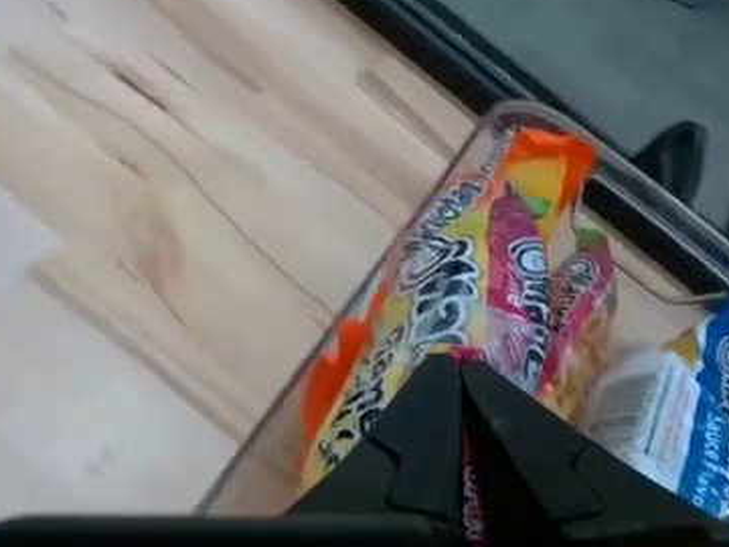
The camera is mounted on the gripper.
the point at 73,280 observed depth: 0.258 m.
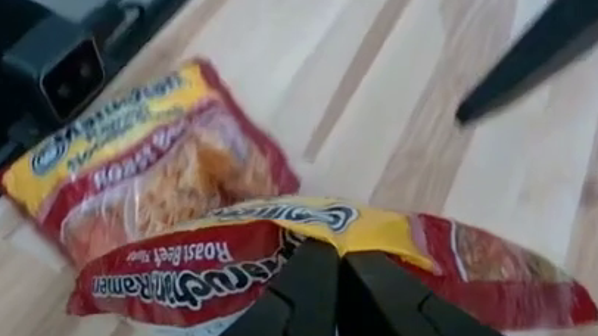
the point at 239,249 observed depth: 0.116 m.
